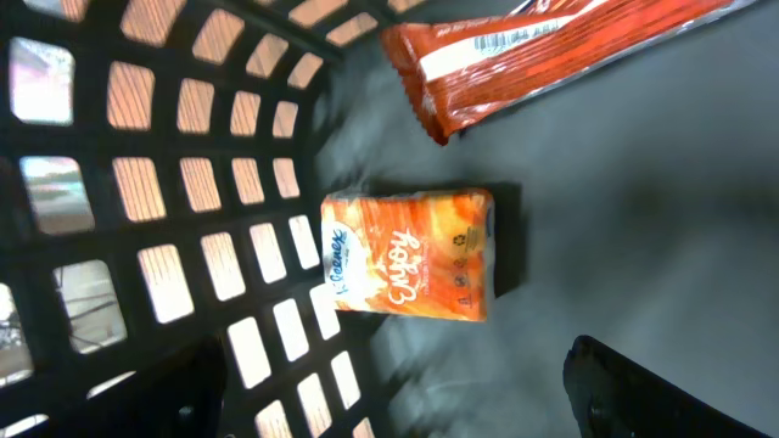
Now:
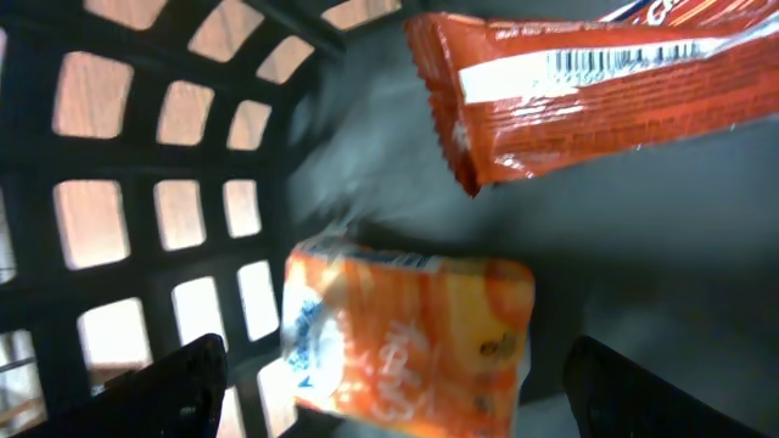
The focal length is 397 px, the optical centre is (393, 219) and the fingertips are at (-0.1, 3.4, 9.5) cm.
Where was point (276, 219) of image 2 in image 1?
[310, 186]
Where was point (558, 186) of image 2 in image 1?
[498, 131]
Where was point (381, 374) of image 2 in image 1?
[391, 269]
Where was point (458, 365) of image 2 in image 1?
[441, 255]
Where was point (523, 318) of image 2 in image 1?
[480, 215]
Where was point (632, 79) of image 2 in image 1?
[520, 48]
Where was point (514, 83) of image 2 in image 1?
[453, 62]
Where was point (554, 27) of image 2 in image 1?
[472, 22]
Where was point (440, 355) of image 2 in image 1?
[428, 250]
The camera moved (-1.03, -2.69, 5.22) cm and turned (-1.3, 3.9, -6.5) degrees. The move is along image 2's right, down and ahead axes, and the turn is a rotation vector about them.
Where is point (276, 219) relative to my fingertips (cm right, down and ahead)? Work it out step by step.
In image 1: (310, 186)
Lens distortion: small
With the camera's turn undone = (310, 186) rotated by (1.3, -3.9, 6.5) degrees = (286, 165)
Shift in y = 165 - 219 = -54 px
Pixels from centre = 165 - 219 = -54 px
Depth = (focal length × move down - pixels from centre × move ahead) / shift = (397 × (-2.69) - (-54) × 5.22) / (-54) = (-1067.93 - (-281.88)) / (-54) = -786.05 / (-54) = 14.6 cm
Right of the camera = (x - centre x) × depth / focal length = (276 - 393) × 14.6 / 397 = -4.3 cm
Down from the camera = (y - centre y) × depth / focal length = (219 - 219) × 14.6 / 397 = 0.0 cm
From the fingertips = (right, down, depth) - fingertips = (-4.3, 0.0, 14.6) - (-0.1, 3.4, 9.5) = (-4.2, -3.4, 5.1) cm
Between the fingers? no
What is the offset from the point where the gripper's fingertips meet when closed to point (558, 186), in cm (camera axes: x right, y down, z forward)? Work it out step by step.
In image 1: (498, 131)
Lens distortion: small
With the camera's turn undone = (498, 131) rotated by (1.3, -3.9, 6.5) degrees = (480, 134)
Shift in x = 480 - 558 = -78 px
Pixels from centre = 480 - 393 = 87 px
Depth = (focal length × move right - pixels from centre × move ahead) / shift = (397 × (-1.03) - 87 × 5.22) / (-78) = (-408.91 - 454.14) / (-78) = -863.05 / (-78) = 11.1 cm
Right of the camera = (x - centre x) × depth / focal length = (558 - 393) × 11.1 / 397 = 4.6 cm
Down from the camera = (y - centre y) × depth / focal length = (186 - 219) × 11.1 / 397 = -0.9 cm
From the fingertips = (right, down, depth) - fingertips = (4.6, -0.9, 11.1) - (-0.1, 3.4, 9.5) = (4.7, -4.3, 1.6) cm
Between the fingers? no
